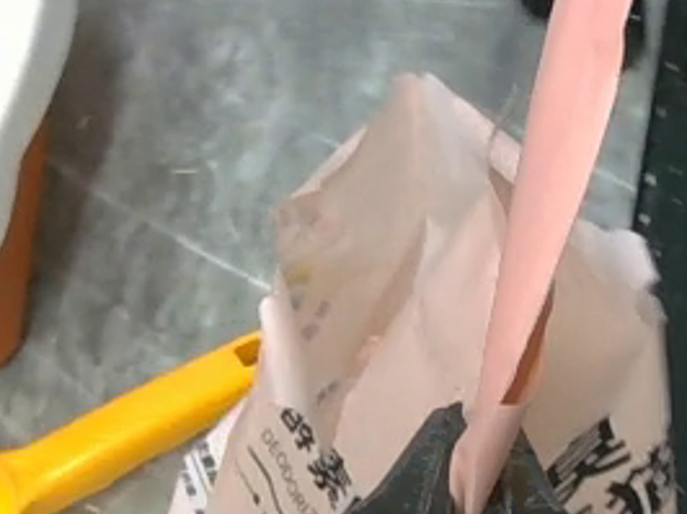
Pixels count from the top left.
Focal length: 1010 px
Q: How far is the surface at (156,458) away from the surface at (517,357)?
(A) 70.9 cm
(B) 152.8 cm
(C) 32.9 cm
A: C
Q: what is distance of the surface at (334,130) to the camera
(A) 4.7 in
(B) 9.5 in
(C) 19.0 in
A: C
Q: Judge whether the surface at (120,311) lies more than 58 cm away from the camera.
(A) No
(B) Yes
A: A
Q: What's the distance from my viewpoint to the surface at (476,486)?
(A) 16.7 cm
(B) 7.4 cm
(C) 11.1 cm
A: C
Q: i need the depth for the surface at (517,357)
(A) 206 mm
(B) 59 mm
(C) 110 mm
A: C
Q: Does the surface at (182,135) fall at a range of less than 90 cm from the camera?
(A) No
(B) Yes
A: B
